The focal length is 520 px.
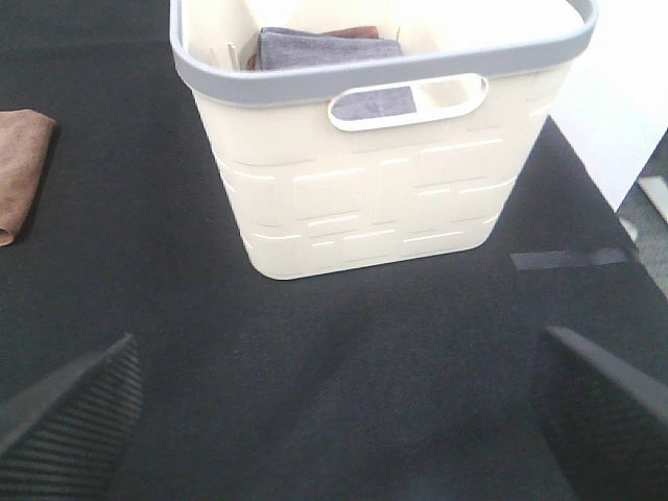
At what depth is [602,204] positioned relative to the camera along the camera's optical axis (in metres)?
0.495

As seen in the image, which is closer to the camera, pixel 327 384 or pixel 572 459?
pixel 572 459

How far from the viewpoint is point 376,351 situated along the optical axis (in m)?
0.396

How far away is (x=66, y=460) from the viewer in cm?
8.2

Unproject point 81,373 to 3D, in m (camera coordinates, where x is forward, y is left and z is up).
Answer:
(0.089, 0.043, -0.024)

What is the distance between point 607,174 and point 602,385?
3.179 ft

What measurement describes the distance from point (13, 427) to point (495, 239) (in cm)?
43.6

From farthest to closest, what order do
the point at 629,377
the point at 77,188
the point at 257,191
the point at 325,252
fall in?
the point at 77,188 > the point at 325,252 > the point at 257,191 > the point at 629,377

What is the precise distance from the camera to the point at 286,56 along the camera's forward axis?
0.584 metres

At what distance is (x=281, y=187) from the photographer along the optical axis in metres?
0.335

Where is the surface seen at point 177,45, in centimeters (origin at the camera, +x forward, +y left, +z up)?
(27.3, 8.1, 9.7)

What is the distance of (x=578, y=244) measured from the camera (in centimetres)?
46.4

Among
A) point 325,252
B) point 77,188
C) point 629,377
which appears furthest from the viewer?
point 77,188

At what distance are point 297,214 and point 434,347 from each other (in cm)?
14.7

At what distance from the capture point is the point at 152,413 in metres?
0.364

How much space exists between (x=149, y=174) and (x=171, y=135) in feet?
0.199

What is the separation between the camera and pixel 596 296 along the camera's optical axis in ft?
1.408

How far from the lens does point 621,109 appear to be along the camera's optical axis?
838 millimetres

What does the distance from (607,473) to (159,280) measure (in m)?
0.396

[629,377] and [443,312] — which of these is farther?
[443,312]

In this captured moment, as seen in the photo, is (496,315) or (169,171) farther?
(169,171)

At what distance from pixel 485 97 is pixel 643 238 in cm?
129.7

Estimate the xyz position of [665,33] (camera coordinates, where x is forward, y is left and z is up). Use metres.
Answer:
(0.733, -0.461, 0.277)
